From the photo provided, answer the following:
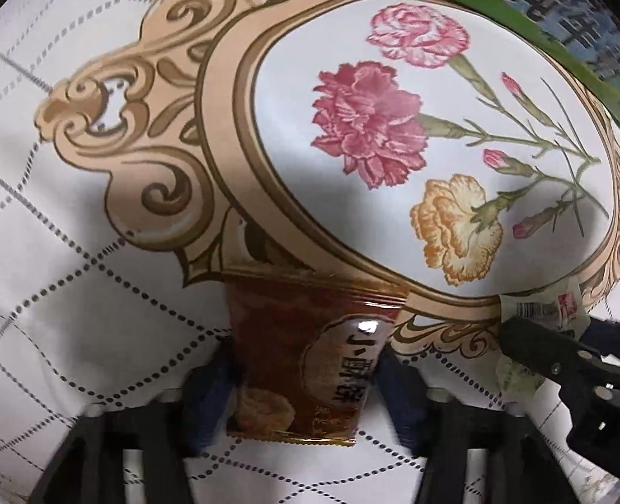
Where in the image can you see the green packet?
(540, 311)

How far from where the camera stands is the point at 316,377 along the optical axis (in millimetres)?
99

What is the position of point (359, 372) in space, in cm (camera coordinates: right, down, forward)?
(2.0, 4.6, 9.9)

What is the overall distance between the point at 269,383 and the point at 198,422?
0.039 meters

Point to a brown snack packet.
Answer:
[300, 359]

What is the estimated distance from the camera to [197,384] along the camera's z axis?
0.079 meters

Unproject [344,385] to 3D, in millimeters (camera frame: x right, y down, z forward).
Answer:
(14, 52, 100)

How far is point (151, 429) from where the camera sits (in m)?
0.057

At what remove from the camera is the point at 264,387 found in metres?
0.100

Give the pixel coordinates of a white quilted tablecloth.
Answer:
[52, 300]

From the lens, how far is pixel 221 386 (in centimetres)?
8.5

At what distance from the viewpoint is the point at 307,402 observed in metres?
0.102

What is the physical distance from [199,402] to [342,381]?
0.180 feet

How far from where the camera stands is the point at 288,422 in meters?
0.105

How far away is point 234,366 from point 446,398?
7.7 cm

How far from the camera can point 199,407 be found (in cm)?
7.0
